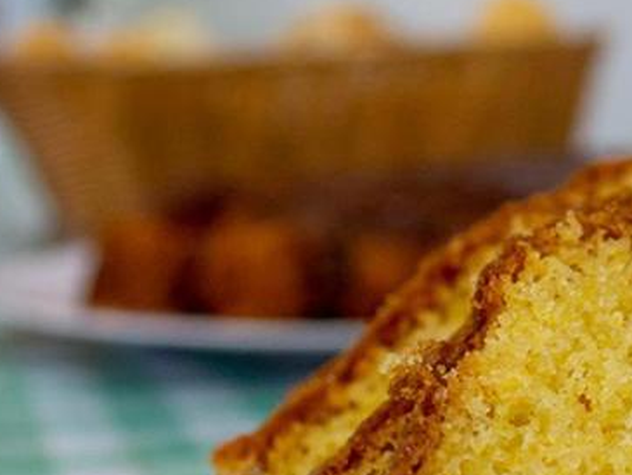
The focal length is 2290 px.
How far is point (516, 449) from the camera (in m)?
0.46
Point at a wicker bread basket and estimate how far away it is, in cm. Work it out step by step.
Location: (277, 117)
Opposite edges: (18, 132), (580, 94)
Apparent size = √((580 − 18)² + (132 − 94)²) = 563 px
True size ≈ 25.7 cm
Depth = focal length × true size / apparent size = 2290 × 25.7 / 563 = 104.5 cm
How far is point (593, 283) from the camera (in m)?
0.48
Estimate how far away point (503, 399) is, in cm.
46.5
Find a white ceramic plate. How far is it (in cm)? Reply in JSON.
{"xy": [71, 316], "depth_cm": 86.4}
